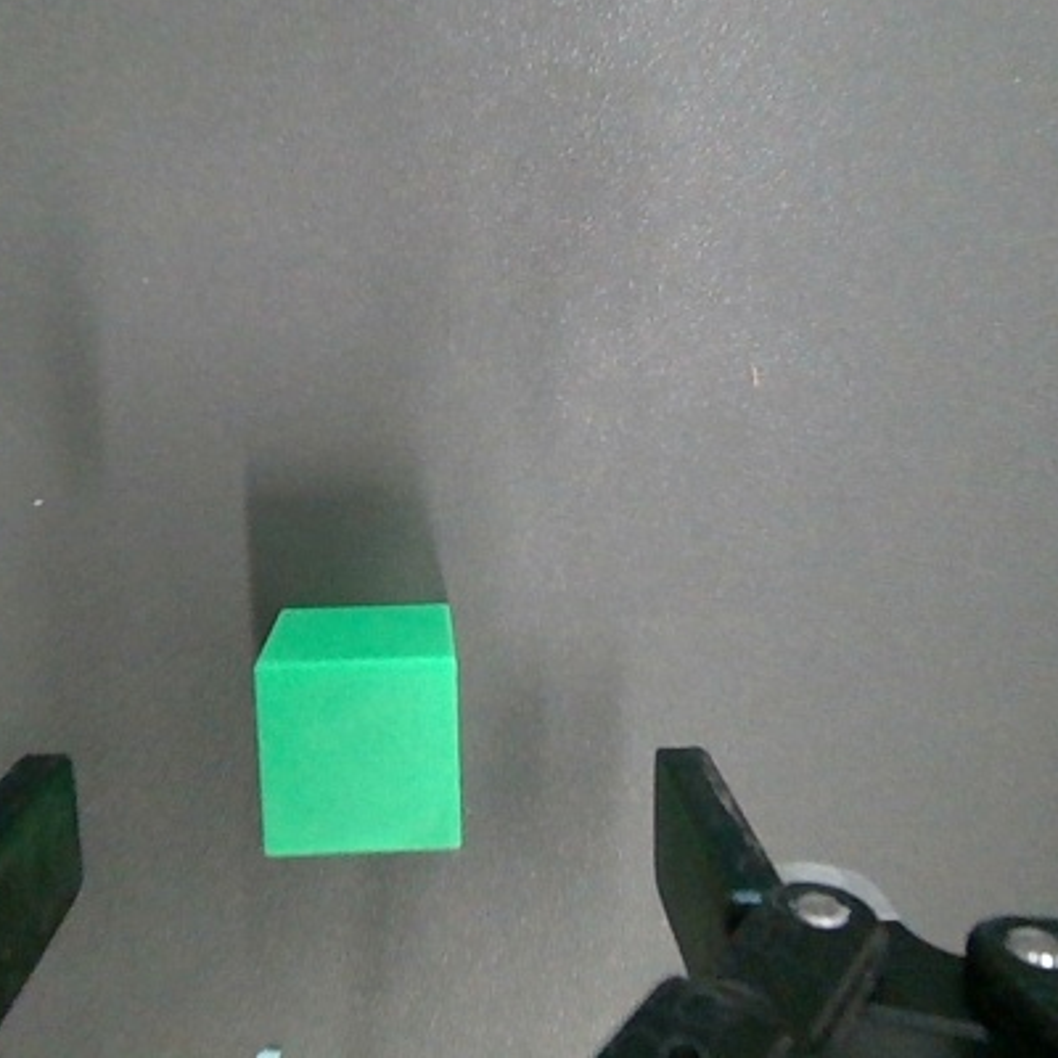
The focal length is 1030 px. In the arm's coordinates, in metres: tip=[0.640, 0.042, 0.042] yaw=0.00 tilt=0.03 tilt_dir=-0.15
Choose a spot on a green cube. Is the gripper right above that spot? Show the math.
Green cube: at (361, 728)
Going straight down, the gripper lands at: (371, 794)
Error right in the picture ≈ -0.002 m
Error up in the picture ≈ 0.012 m
Picture right, in the arm's axes = (cos(yaw), sin(yaw)) = (cos(0.00), sin(0.00)) = (1.000, 0.000)
Picture up, in the arm's axes = (-sin(yaw), cos(yaw)) = (0.000, 1.000)
Move = error right × picture right + error up × picture up = -0.002 × (1.000, 0.000) + 0.012 × (0.000, 1.000) = (-0.002, 0.012) m
New position = tip + move = (0.640, 0.042) + (-0.002, 0.012) = (0.638, 0.054) m
Distance to move = √((-0.002)² + 0.012²) = 0.012 m
Lined up (within 0.02 m)? 0.012 < 0.02, so yes
